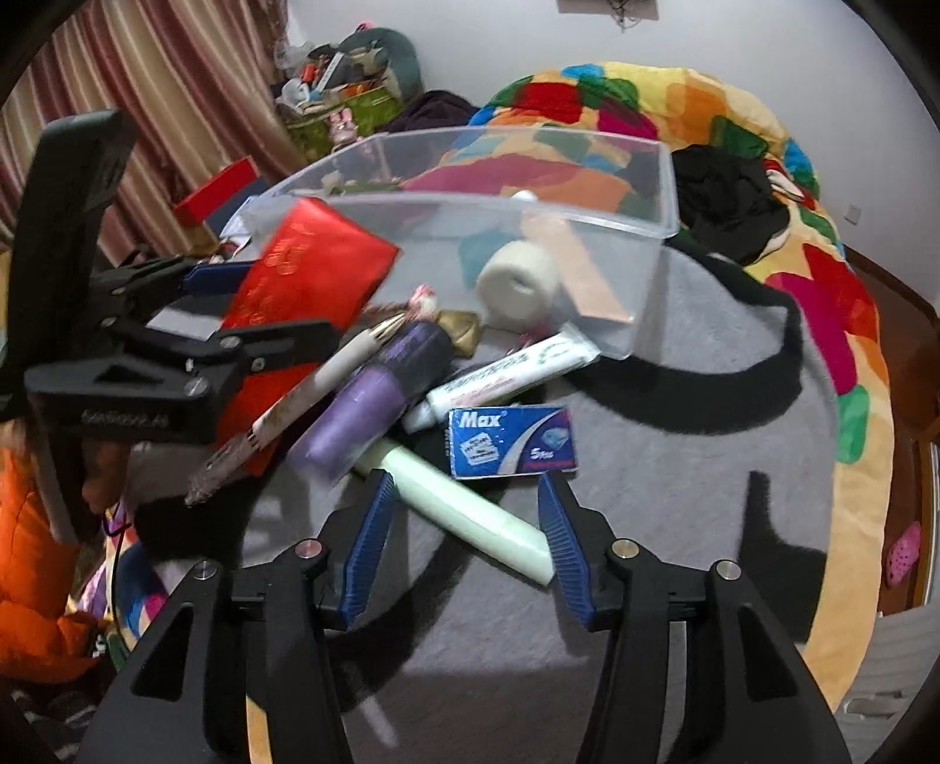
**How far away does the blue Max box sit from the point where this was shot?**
5.3 in

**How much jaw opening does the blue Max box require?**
1.1 in

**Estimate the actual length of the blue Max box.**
1.9 in

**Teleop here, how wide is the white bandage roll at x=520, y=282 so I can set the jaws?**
1.4 in

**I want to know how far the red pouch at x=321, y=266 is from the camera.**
5.5 in

